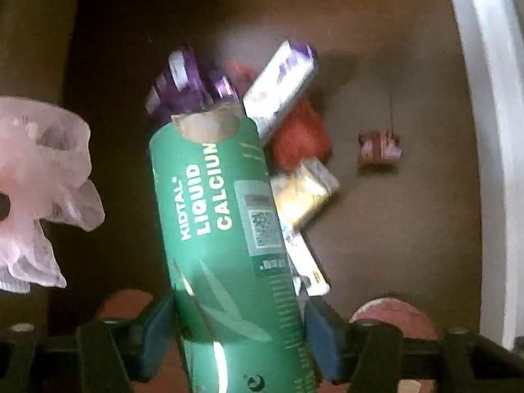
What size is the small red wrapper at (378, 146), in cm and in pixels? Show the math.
True size ≈ 5.5 cm
Edge pixels: (376, 130), (381, 170)
Apparent size = √((381 - 376)² + (170 - 130)²) = 40 px
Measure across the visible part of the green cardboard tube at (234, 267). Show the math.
True size ≈ 3.9 cm
Edge pixels: (169, 280), (286, 257)
Apparent size = √((286 - 169)² + (280 - 257)²) = 119 px
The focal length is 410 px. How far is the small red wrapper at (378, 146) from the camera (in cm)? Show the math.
Depth = focal length × true size / apparent size = 410 × 5.5 / 40 = 56.4 cm
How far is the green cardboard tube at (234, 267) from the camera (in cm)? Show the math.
Depth = focal length × true size / apparent size = 410 × 3.9 / 119 = 13.4 cm
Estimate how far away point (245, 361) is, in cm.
11.8
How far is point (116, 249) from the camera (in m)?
0.621
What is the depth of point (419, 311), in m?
0.513
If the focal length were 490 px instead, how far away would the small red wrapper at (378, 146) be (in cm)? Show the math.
Depth = focal length × true size / apparent size = 490 × 5.5 / 40 = 67.4 cm
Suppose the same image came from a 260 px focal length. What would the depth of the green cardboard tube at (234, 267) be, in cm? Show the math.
Depth = focal length × true size / apparent size = 260 × 3.9 / 119 = 8.5 cm
